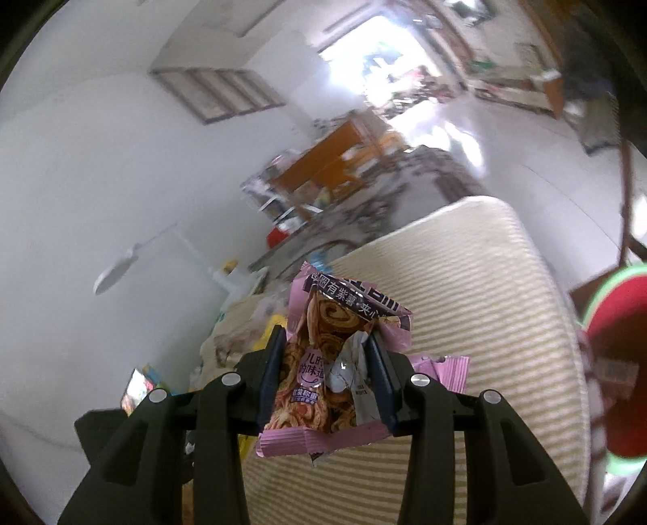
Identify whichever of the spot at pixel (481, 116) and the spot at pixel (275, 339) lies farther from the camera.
The spot at pixel (481, 116)
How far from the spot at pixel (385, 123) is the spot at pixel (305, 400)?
143.0 inches
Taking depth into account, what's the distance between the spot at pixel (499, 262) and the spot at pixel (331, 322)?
9.3 inches
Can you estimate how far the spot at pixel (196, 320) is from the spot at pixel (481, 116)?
131.8 inches
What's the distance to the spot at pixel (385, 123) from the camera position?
114.7 inches
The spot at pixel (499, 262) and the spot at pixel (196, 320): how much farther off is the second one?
22.2 inches
